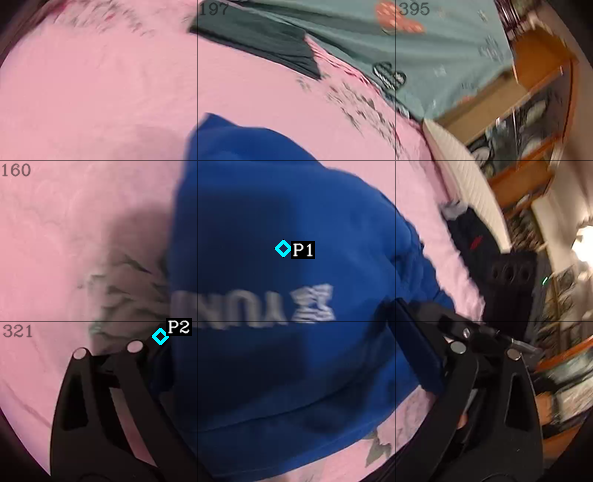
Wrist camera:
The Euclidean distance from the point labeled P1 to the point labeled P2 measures 62 mm.
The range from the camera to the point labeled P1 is 84 mm.
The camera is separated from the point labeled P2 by 72 mm.
